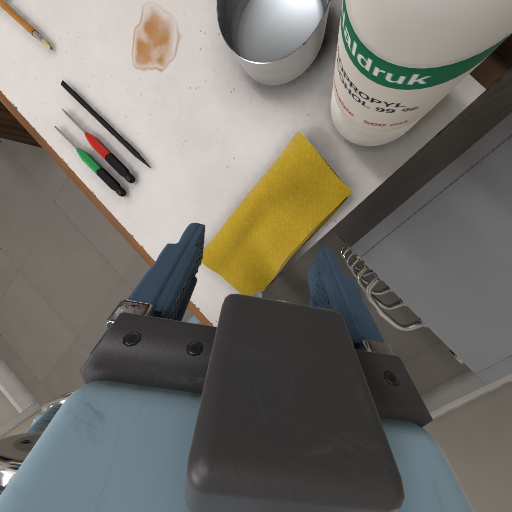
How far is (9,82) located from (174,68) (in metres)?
0.24

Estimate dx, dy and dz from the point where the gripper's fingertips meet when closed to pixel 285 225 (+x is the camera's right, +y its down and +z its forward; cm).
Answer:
(2.6, -2.7, 5.5)

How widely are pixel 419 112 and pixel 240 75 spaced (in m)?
0.16

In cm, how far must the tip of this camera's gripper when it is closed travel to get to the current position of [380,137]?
12.6

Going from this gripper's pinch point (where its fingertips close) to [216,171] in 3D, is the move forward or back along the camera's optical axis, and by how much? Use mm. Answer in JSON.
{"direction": "forward", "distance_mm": 74}

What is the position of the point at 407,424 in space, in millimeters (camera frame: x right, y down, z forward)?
(41, 45, 60)

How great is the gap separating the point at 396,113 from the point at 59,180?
5.531 ft

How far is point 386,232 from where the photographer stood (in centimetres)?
32.6

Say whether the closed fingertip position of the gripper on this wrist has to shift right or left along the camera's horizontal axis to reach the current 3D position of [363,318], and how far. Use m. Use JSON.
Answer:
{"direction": "right", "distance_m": 0.047}

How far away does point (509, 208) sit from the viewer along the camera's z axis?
28.5 cm

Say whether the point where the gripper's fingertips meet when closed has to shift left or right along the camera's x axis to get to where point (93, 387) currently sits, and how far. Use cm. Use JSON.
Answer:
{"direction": "left", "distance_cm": 4.0}

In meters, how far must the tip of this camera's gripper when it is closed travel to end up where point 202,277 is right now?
0.12

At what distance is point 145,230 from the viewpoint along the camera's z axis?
0.879ft

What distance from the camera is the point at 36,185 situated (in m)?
1.32

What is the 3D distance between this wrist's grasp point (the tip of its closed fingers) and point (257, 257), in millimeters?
69

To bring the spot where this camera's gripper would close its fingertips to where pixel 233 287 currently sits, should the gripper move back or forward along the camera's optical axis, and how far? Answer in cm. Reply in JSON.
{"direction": "forward", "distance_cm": 9.2}

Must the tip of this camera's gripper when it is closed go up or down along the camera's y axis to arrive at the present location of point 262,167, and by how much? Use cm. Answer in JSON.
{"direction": "up", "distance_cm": 8.4}

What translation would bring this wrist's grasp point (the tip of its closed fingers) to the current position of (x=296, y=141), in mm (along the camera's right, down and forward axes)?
(31, -94, 29)

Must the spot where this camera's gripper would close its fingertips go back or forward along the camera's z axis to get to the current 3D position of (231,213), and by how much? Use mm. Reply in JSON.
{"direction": "forward", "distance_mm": 78}

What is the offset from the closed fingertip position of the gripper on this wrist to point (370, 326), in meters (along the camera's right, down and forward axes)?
(0.048, 0.034, -0.059)
